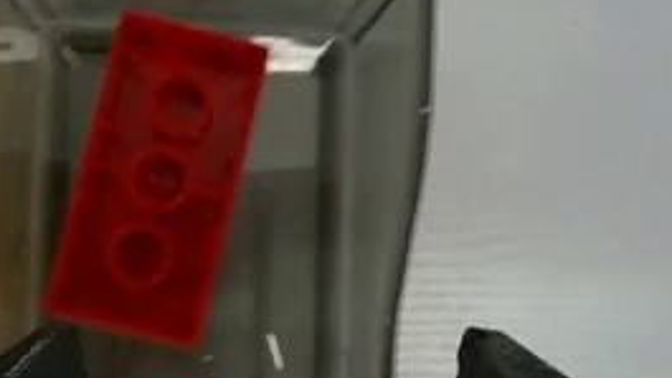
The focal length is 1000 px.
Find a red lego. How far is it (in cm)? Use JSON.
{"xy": [163, 161], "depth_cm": 20.4}
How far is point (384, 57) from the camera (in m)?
0.20
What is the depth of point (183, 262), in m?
0.20
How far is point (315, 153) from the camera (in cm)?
23.2
